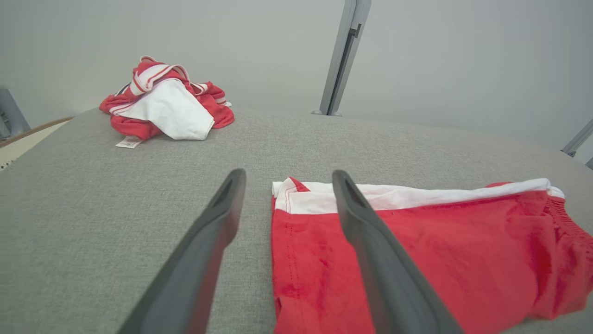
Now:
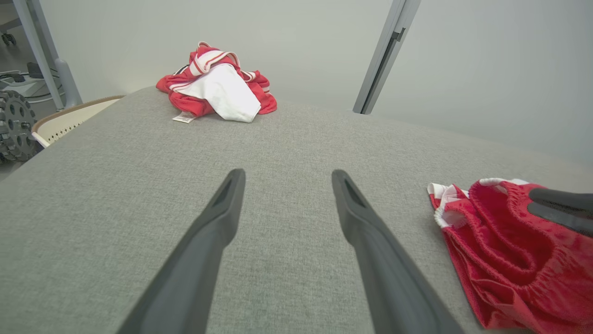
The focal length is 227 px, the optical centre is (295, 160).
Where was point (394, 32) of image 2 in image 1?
[350, 29]
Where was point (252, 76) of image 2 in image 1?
[203, 88]
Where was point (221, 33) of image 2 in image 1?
[173, 42]
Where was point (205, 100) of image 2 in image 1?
[149, 121]
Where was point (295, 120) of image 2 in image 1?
[253, 131]
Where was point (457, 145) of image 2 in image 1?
[419, 139]
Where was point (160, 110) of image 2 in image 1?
[103, 136]
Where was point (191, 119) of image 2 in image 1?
[136, 144]
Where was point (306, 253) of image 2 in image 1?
[265, 285]
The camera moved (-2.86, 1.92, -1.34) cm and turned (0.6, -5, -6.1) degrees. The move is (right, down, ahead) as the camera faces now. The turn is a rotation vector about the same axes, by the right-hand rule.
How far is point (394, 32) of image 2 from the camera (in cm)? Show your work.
In image 1: (350, 29)
Lens distortion: small
Corrected for the turn = (350, 29) rotated by (-0.6, 5, 6.1) degrees = (385, 36)
Shift in x = 385 - 394 = -9 px, too small to triangulate
Depth ≈ 61.5 cm
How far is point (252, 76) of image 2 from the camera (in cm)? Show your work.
In image 1: (203, 88)
Lens distortion: small
Corrected for the turn = (203, 88) rotated by (-0.6, 5, 6.1) degrees = (233, 85)
Shift in x = 233 - 252 = -19 px
Pixels from centre = 233 - 295 = -62 px
Depth = (focal length · move right - pixels from centre · move ahead) / shift = (227 · (-2.86) - (-62) · (-1.34)) / (-19) = (-649.22 - 83.08) / (-19) = -732.3 / (-19) = 38.5 cm
